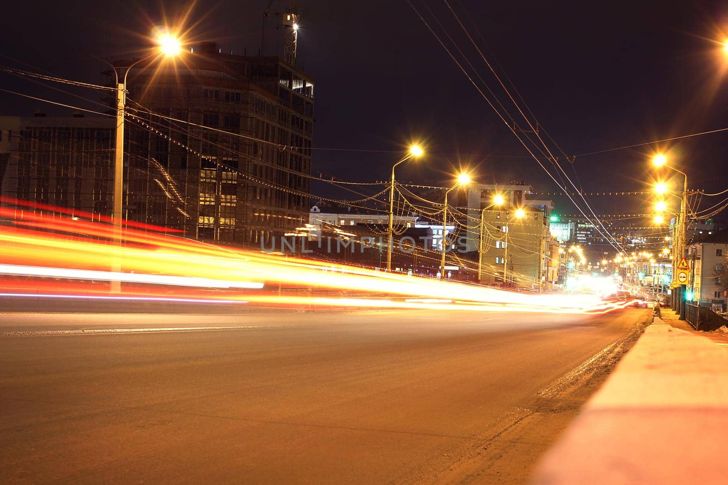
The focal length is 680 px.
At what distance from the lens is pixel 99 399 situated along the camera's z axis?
751 cm

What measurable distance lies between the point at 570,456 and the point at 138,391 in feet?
16.4

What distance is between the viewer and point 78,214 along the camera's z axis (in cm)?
3212

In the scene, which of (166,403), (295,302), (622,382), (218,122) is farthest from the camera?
(218,122)

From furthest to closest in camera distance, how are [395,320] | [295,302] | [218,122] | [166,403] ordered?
1. [218,122]
2. [295,302]
3. [395,320]
4. [166,403]

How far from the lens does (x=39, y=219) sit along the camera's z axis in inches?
1097

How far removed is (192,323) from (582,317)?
82.1 ft

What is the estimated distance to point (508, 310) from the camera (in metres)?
38.5

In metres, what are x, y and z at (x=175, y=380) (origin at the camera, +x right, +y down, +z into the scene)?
(-2.48, 1.82, 8.90)

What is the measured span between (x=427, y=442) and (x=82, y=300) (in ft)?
55.9

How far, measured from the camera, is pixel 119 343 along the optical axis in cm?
1231

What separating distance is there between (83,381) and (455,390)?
16.1 feet

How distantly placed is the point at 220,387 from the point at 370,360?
392cm

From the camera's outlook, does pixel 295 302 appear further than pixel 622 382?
Yes

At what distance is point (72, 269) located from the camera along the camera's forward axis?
27.4m

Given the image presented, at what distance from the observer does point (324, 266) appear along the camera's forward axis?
4034 centimetres

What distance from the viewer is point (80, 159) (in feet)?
261

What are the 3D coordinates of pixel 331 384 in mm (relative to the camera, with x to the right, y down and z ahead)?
(-458, 1969, 9383)

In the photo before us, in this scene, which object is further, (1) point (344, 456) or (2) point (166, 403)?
(2) point (166, 403)

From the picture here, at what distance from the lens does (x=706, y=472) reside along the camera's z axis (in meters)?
5.24

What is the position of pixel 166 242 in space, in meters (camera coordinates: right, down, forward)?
(-12.03, 0.00, 41.25)

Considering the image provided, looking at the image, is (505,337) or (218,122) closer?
(505,337)

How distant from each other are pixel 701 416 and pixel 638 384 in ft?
6.81
